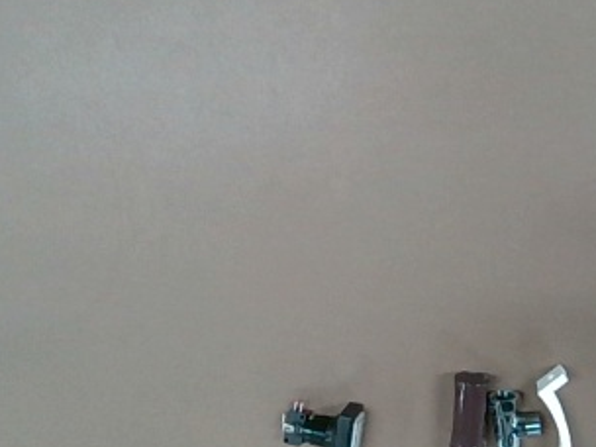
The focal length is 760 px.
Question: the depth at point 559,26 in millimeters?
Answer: 561 millimeters.

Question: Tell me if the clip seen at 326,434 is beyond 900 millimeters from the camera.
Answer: No.

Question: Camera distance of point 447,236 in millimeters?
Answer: 597 millimeters.

